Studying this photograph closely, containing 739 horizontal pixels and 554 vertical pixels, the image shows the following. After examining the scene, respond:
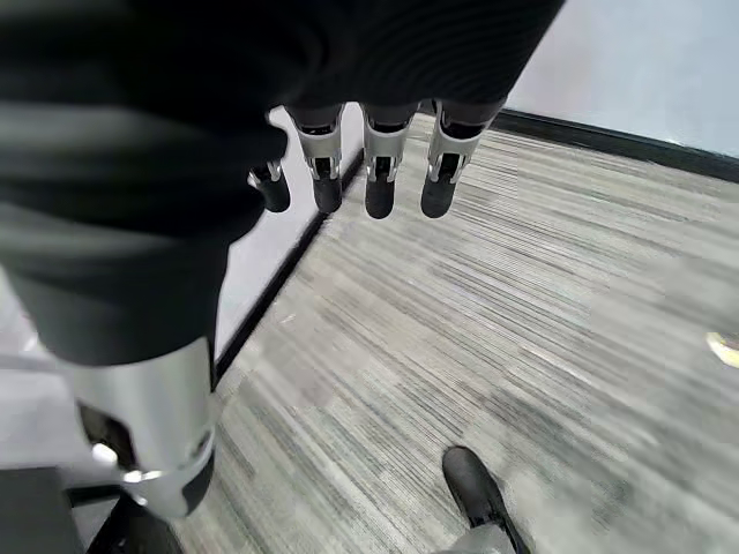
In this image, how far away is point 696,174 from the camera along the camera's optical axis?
0.545m

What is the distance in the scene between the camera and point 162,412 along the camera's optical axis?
0.248 feet

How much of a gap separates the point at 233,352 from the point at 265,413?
17.9 cm

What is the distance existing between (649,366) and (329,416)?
0.512 m

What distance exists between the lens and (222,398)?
85.7cm

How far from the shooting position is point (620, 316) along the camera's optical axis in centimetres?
53.7

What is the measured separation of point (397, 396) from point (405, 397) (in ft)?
0.049

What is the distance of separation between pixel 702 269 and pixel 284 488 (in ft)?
2.498

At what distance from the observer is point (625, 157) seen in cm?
60.2

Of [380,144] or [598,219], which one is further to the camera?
[598,219]

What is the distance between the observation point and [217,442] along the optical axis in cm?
81.3

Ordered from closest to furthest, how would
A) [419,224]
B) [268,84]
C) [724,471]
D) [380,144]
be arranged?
[268,84] < [380,144] < [724,471] < [419,224]

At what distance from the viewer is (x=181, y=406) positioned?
0.079 metres

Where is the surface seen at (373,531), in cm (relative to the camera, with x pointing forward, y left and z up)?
(59.2, -3.6, -38.5)

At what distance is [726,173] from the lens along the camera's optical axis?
1.726ft

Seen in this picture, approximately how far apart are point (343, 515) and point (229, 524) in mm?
264

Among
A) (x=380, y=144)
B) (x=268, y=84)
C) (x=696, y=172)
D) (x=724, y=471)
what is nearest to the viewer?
(x=268, y=84)

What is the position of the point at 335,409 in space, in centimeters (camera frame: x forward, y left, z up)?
(69.7, 3.1, -22.0)

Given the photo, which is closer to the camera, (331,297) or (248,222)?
(248,222)

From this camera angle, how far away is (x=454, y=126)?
0.384 feet

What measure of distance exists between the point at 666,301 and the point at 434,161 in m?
0.563

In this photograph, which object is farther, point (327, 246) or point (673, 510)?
point (327, 246)

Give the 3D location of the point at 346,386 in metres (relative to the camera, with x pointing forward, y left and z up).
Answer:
(0.702, 0.009, -0.178)
